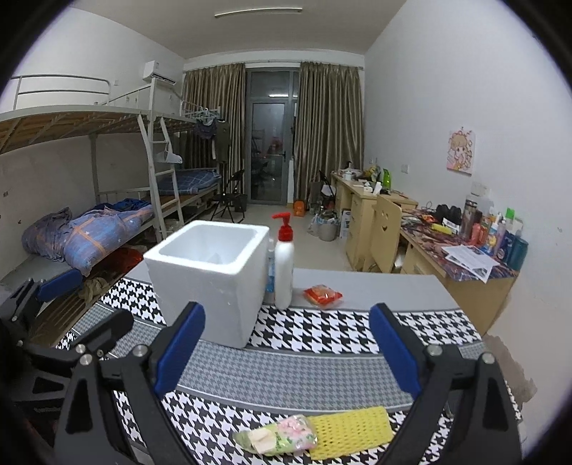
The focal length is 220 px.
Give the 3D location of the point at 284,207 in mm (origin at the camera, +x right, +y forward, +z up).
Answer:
(-47, 3982, 664)

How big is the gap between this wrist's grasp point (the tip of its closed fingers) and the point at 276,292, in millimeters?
308

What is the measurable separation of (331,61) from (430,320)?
13.636 feet

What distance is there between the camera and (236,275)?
0.907 ft

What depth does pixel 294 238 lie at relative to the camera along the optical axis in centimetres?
270.4

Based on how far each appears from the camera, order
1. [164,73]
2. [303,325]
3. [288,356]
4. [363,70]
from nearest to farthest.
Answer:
[288,356], [303,325], [164,73], [363,70]

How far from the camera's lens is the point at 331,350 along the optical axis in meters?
0.347

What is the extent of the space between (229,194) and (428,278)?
3.053 m

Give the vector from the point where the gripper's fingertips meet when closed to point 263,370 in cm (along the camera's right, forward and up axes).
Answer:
(-3.7, 17.6, -16.4)

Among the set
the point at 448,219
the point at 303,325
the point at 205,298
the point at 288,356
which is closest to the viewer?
the point at 205,298

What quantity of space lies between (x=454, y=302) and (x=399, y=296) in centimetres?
17.7

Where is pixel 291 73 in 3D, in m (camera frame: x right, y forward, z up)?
(0.095, 3.062, 3.058)

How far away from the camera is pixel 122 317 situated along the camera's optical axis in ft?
0.342

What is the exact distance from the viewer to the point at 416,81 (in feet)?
4.592

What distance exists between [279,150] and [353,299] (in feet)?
12.150

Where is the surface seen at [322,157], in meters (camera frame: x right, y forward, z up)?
(0.610, 3.527, 1.467)

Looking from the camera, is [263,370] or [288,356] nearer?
[263,370]

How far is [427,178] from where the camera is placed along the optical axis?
1532mm

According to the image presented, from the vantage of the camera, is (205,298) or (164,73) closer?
(205,298)

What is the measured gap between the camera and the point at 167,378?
63 millimetres

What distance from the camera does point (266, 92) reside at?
3268 mm

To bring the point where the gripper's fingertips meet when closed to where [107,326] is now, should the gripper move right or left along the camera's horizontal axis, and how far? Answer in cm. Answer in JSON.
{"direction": "left", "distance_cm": 10.9}

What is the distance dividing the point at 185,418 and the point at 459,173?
1752mm

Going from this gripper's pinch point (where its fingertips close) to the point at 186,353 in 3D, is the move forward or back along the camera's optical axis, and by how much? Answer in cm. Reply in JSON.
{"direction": "back", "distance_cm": 4.5}

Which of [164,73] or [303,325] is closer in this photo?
[303,325]

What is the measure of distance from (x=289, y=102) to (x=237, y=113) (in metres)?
0.935

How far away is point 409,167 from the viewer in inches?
73.12
